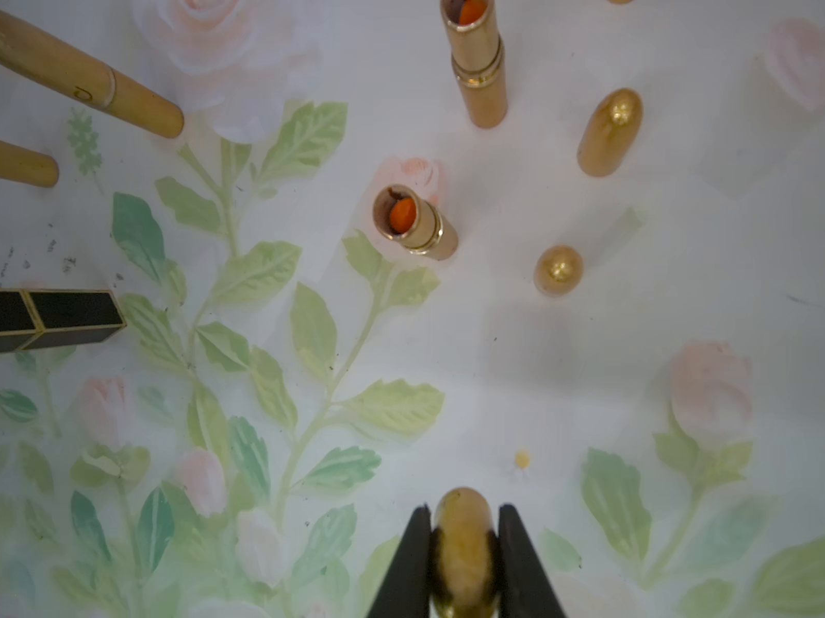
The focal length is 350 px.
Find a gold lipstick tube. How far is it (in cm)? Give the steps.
Location: (477, 52)
Edges: (452, 66), (505, 56)
Size in pixels = sqrt((505 - 452)^2 + (66 - 56)^2) = 54 px
Physical size ≈ 1.9 cm
Depth = focal length * physical size / size in pixels = 350 * 1.9 / 54 = 12.3 cm
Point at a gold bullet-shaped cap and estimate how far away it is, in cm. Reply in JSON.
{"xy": [614, 123], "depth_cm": 12.0}
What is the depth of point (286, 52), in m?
0.18
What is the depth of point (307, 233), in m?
0.18
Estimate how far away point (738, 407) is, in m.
0.15
